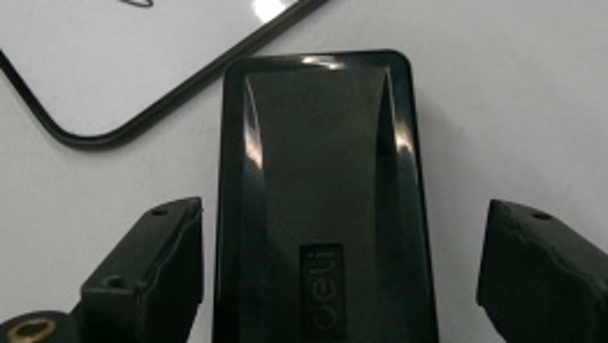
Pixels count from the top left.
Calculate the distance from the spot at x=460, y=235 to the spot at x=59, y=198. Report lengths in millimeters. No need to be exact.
118 mm.
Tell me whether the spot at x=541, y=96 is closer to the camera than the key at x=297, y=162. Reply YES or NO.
No key in this image.
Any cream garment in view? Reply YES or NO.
NO.
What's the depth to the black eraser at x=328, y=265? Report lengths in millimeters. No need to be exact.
93 mm.
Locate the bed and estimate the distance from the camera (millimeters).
Not visible.
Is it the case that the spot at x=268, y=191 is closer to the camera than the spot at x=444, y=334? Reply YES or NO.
YES.
